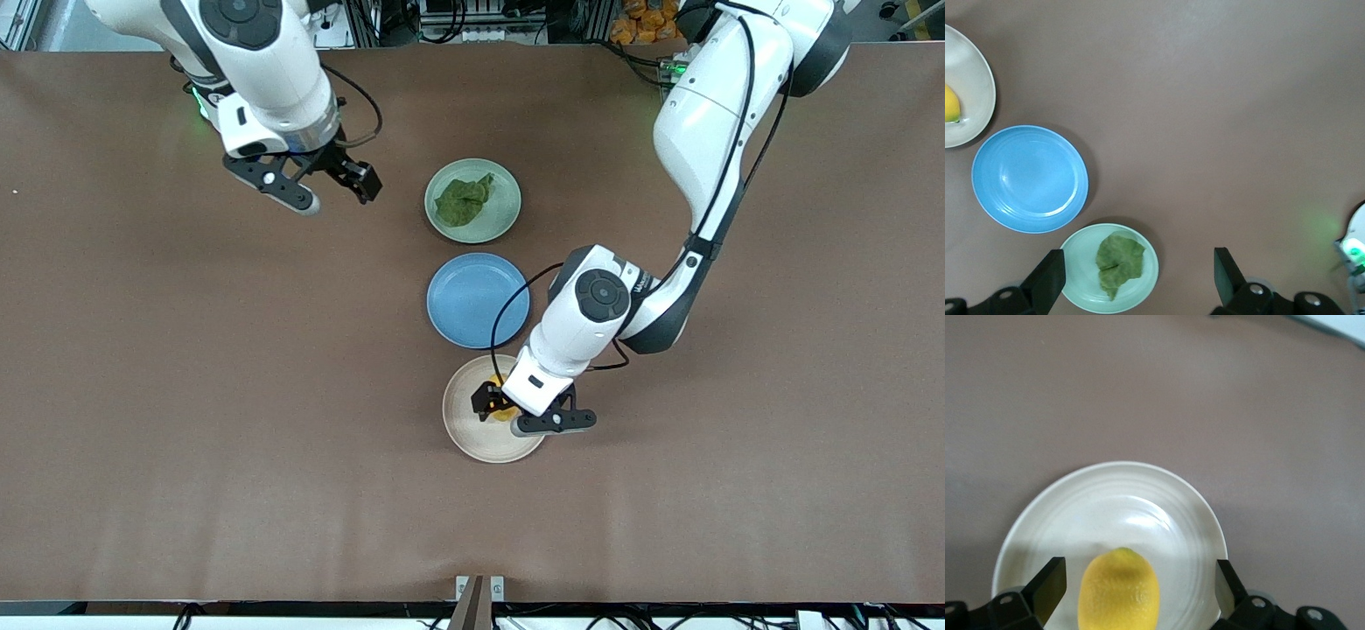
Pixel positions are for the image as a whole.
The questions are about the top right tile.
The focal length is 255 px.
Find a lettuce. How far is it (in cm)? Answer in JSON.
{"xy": [1119, 260], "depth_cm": 49.4}
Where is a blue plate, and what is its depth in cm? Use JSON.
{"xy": [1030, 177], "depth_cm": 45.5}
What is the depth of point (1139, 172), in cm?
47.7
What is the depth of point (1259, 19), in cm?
42.9
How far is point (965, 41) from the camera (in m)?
0.385
